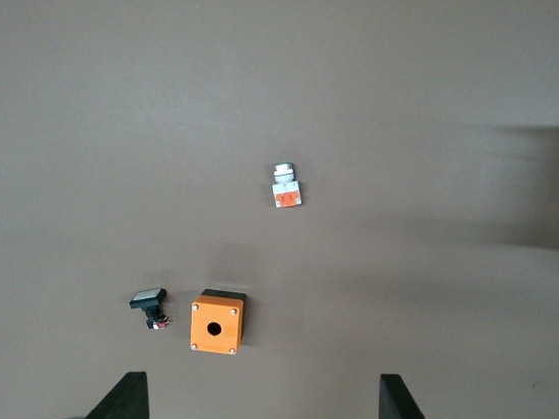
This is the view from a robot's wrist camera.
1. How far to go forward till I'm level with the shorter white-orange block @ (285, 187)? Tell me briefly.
The shorter white-orange block @ (285, 187): 41.5 centimetres.
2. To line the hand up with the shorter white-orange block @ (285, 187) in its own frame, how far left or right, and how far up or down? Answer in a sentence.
Move the gripper 0.6 centimetres to the right and 11.4 centimetres up.
